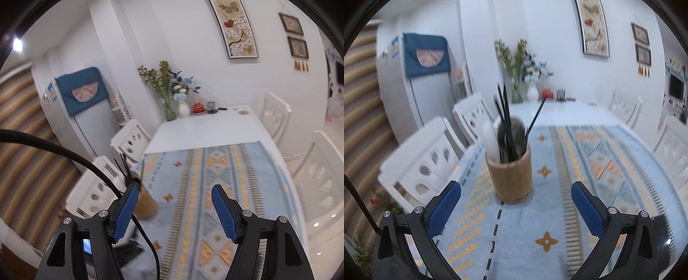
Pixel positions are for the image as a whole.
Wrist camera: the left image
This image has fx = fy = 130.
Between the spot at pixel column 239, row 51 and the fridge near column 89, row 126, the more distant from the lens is the fridge near column 89, row 126.
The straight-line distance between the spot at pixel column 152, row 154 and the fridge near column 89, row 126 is 68 cm.
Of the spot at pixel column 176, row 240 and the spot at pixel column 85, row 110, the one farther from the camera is the spot at pixel column 85, row 110.
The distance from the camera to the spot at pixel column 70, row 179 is 121 cm.
